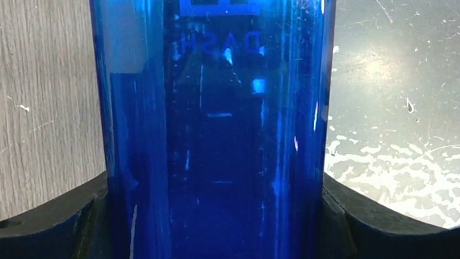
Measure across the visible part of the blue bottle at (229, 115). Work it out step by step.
Real size: about 6.3 cm
Opposite edges: (102, 115), (327, 115)
Size in the image = 327 - 102 = 225 px
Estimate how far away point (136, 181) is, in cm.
9.7
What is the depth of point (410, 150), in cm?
34.0
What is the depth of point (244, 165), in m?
0.10
